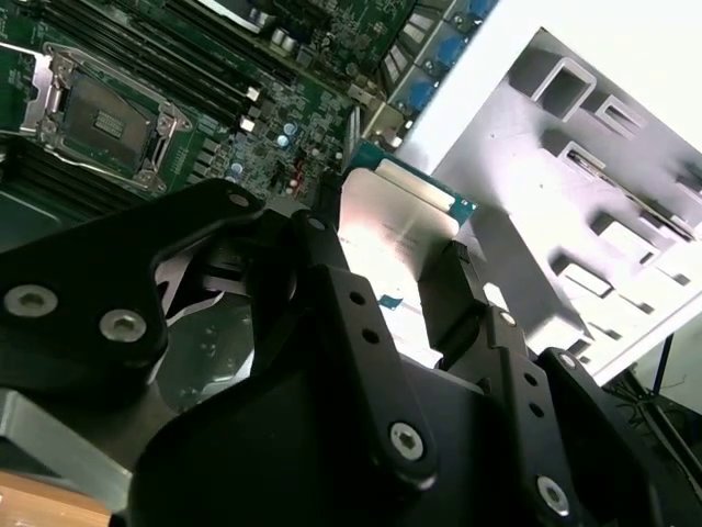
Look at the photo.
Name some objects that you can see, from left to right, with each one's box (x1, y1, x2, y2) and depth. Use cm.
- metal server chassis: [0, 180, 698, 527]; 7.0 cm
- green motherboard: [0, 0, 414, 410]; 29.8 cm

